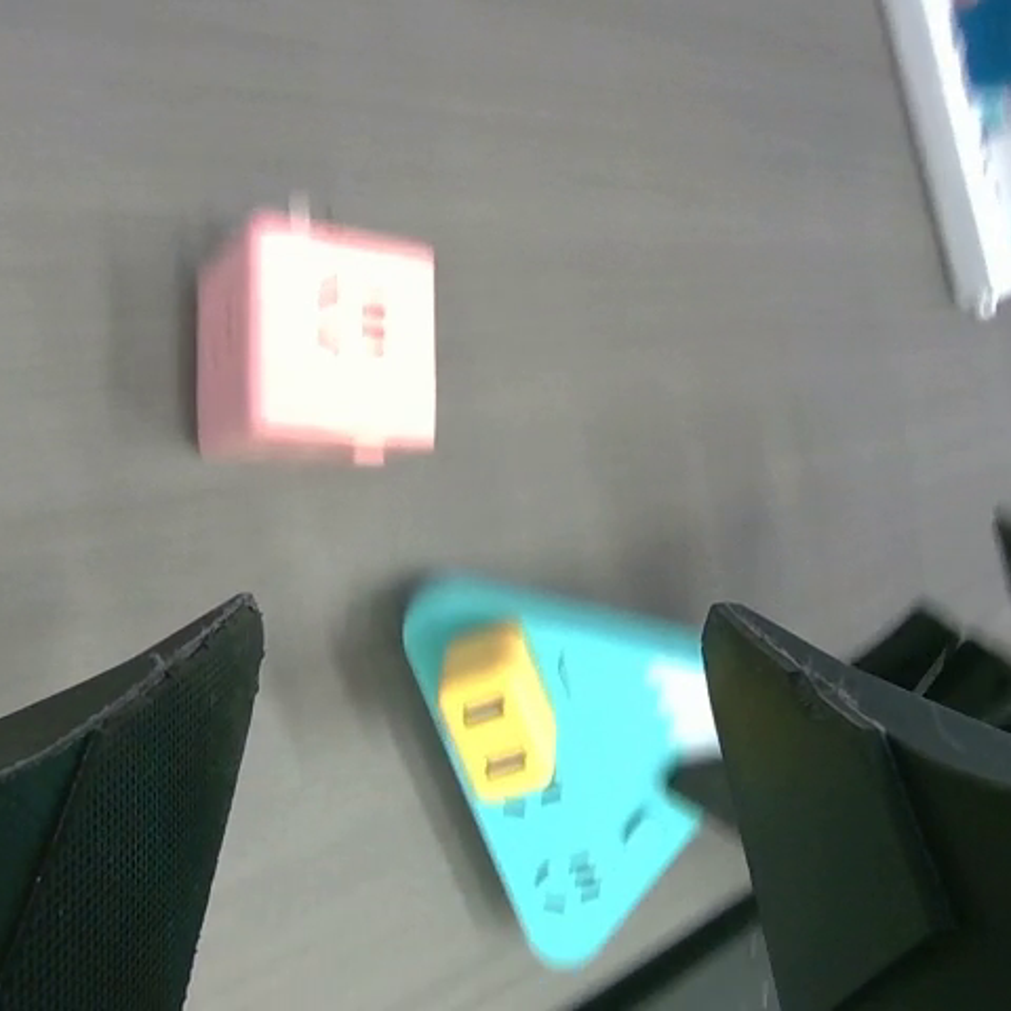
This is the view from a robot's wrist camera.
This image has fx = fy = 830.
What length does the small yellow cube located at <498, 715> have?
Approximately 52 mm.
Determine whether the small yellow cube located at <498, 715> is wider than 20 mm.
yep
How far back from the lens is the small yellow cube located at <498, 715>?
About 243 mm.
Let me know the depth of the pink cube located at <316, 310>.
Around 236 mm.
